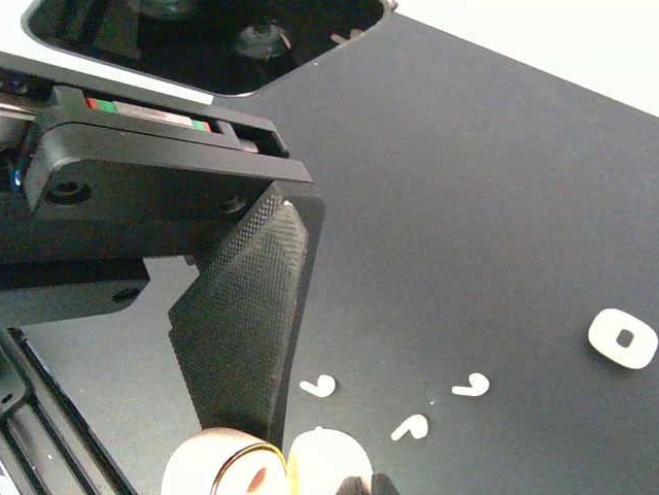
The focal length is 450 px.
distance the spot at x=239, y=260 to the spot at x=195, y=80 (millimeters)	44
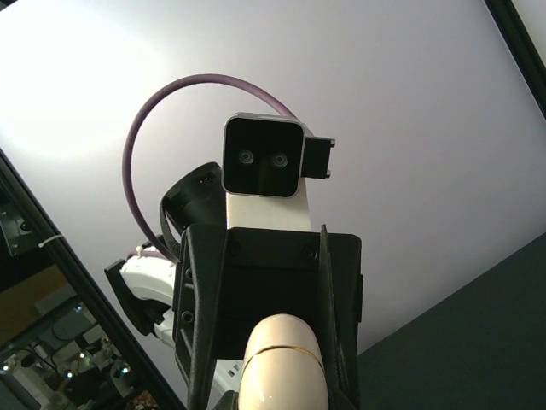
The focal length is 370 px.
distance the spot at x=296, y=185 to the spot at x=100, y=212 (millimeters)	655
